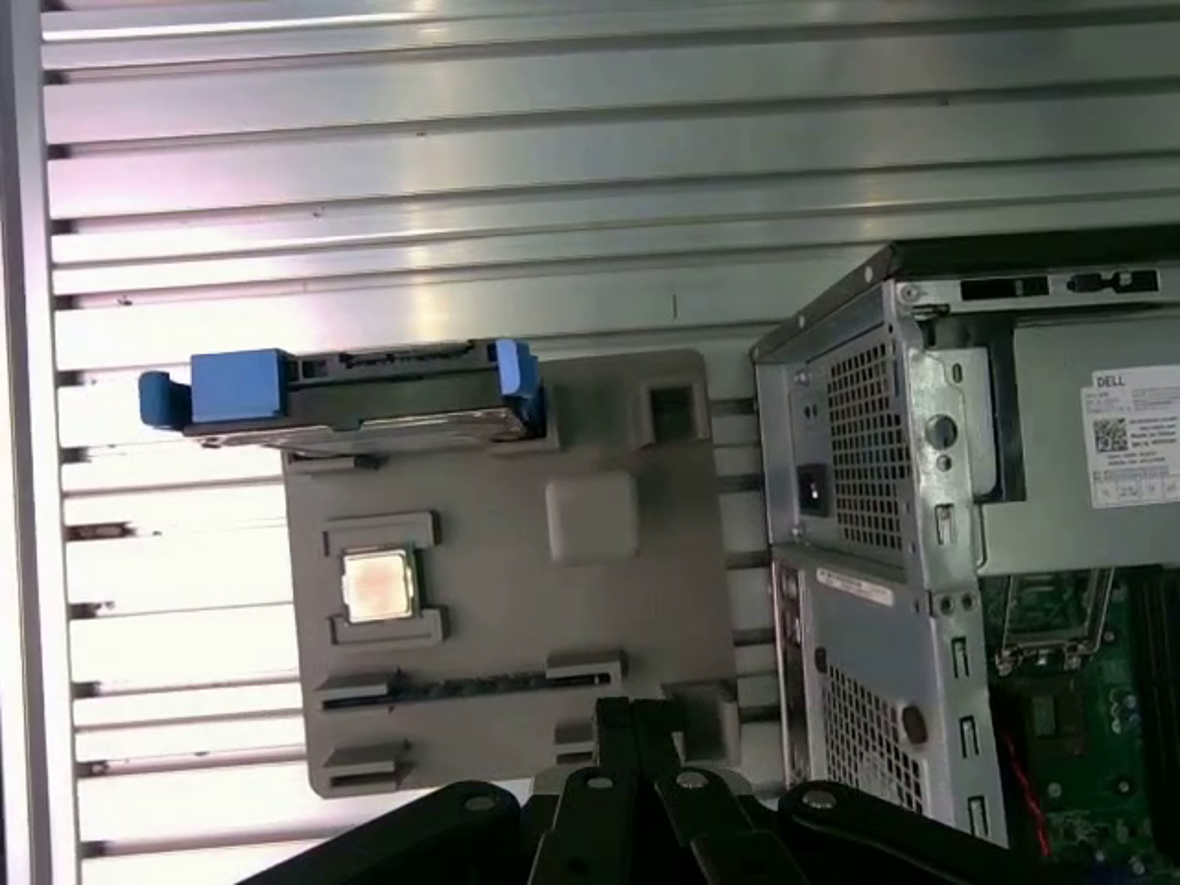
Q1. Which is nearer in depth, the small square chip or the disk?
A1. the disk

Q2. What does the small square chip measure across?
A2. 3.5 centimetres

